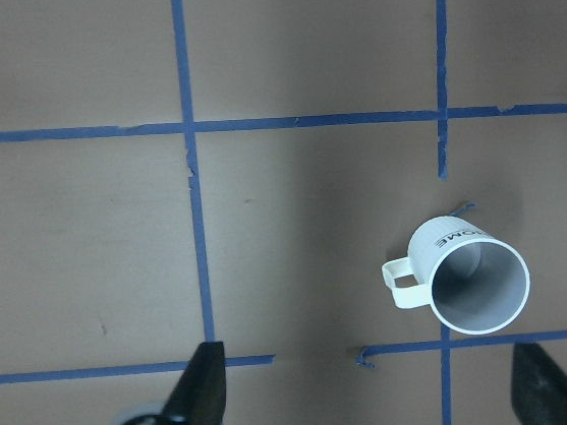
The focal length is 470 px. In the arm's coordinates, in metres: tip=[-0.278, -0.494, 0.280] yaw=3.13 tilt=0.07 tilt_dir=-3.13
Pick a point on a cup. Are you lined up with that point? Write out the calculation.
Cup: pixel (471, 277)
Going straight down, the gripper lands at: (321, 209)
Gap right in the picture ~ 0.148 m
Gap up in the picture ~ -0.072 m
Picture right, in the arm's axes = (cos(yaw), sin(yaw)) = (cos(3.13), sin(3.13)) = (-1.000, 0.012)
Picture up, in the arm's axes = (-sin(yaw), cos(yaw)) = (-0.012, -1.000)
Move = gap right * picture right + gap up * picture up = 0.148 * (-1.000, 0.012) + (-0.072) * (-0.012, -1.000) = (-0.147, 0.074) m
Target = tip + move = (-0.278, -0.494) + (-0.147, 0.074) = (-0.425, -0.420) m
Length of the move = sqrt((-0.147)**2 + 0.074**2) = 0.165 m
Lined up (within 0.02 m)? 0.165 >= 0.02, so no
